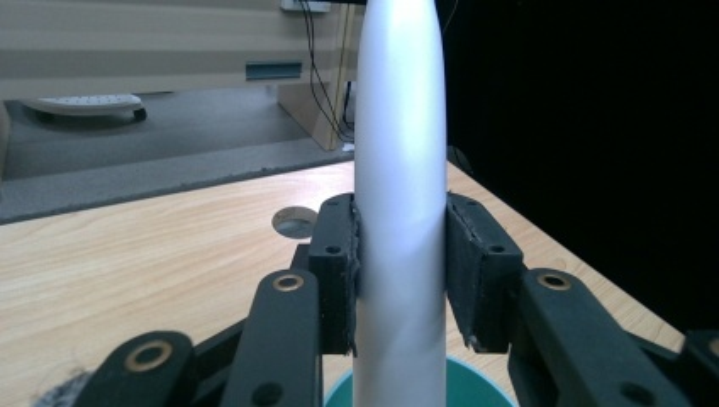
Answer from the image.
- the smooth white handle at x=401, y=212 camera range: 9.1cm.
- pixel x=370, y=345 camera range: 9.3cm.
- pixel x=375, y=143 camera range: 9.3cm.
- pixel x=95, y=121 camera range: 150.7cm.
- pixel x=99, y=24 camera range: 97.4cm.
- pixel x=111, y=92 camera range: 107.9cm.
